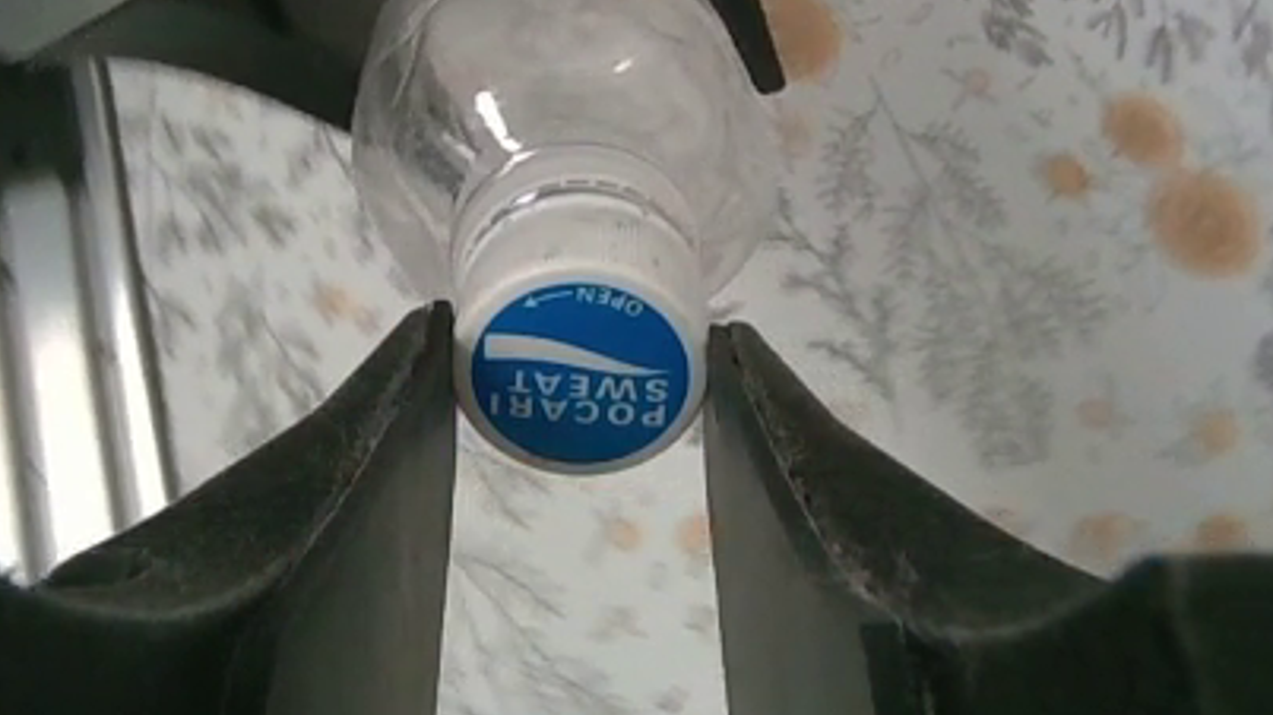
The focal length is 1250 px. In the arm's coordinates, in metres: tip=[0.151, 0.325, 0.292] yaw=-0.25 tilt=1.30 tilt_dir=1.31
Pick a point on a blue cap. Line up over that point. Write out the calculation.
Blue cap: pixel (584, 387)
Where the gripper would land: (583, 341)
Error right in the picture ≈ 0.000 m
Error up in the picture ≈ -0.007 m
Picture right, in the arm's axes = (cos(yaw), sin(yaw)) = (cos(-0.25), sin(-0.25)) = (0.969, -0.247)
Picture up, in the arm's axes = (-sin(yaw), cos(yaw)) = (0.247, 0.969)
Move = error right × picture right + error up × picture up = 0.000 × (0.969, -0.247) + (-0.007) × (0.247, 0.969) = (-0.002, -0.007) m
New position = tip + move = (0.151, 0.325) + (-0.002, -0.007) = (0.149, 0.318) m
Distance to move = √((-0.002)² + (-0.007)²) = 0.007 m
Lined up before the move (within 0.02 m)? 0.007 < 0.02, so yes
